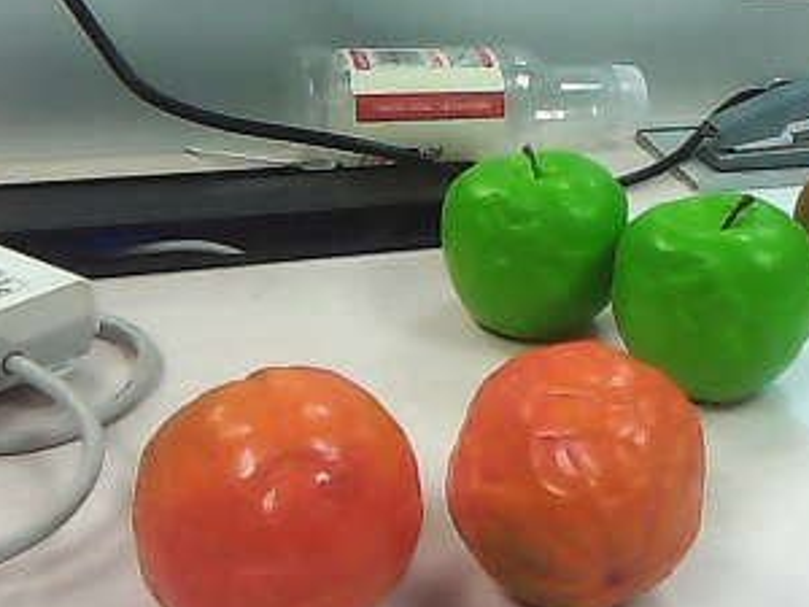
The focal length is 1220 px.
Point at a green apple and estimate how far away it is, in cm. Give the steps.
Location: (718, 273)
Edge pixels: (632, 227), (800, 349)
Apparent size = sqrt((800 - 632)^2 + (349 - 227)^2) = 208 px
Actual size ≈ 7.8 cm
Distance = focal length * actual size / apparent size = 1220 * 7.8 / 208 = 45.8 cm
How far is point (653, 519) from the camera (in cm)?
33.4
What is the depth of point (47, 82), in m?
0.646
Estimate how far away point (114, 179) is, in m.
0.626
